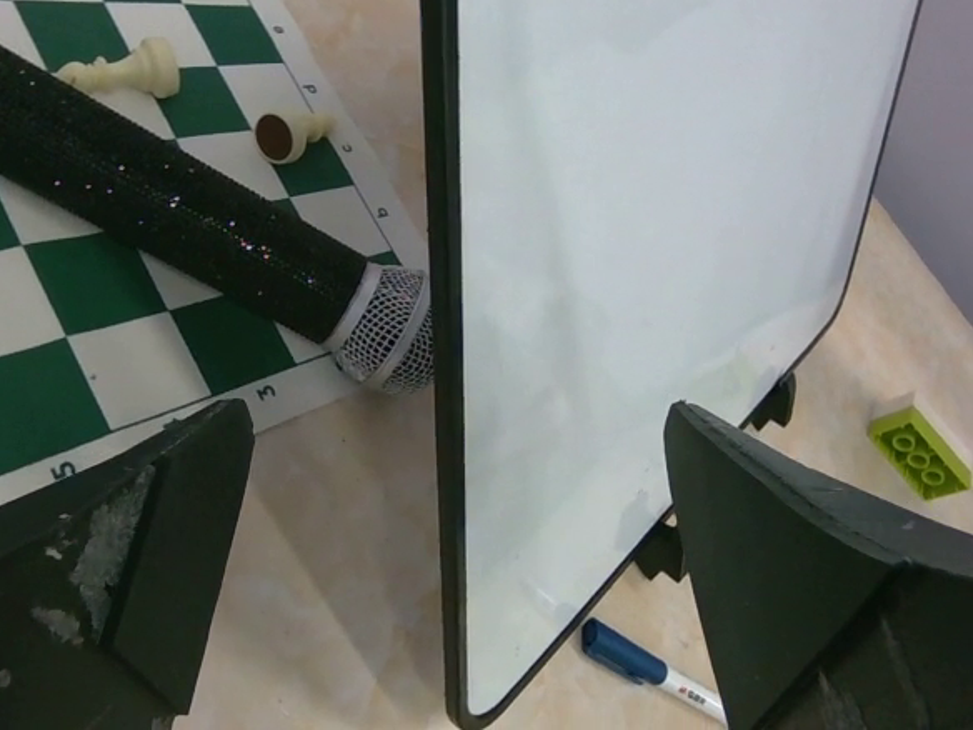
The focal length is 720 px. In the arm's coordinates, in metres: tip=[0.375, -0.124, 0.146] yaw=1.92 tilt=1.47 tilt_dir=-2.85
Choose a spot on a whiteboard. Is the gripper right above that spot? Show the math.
Whiteboard: at (677, 70)
Where the gripper would land: (262, 571)
Error right in the picture ≈ 0.055 m
Error up in the picture ≈ 0.111 m
Picture right, in the arm's axes = (cos(yaw), sin(yaw)) = (cos(1.92), sin(1.92)) = (-0.342, 0.940)
Picture up, in the arm's axes = (-sin(yaw), cos(yaw)) = (-0.940, -0.342)
Move = error right × picture right + error up × picture up = 0.055 × (-0.342, 0.940) + 0.111 × (-0.940, -0.342) = (-0.123, 0.014) m
New position = tip + move = (0.375, -0.124) + (-0.123, 0.014) = (0.252, -0.110) m
Length of the move = √((-0.123)² + 0.014²) = 0.124 m
Lined up (within 0.02 m)? 0.124 ≥ 0.02, so no
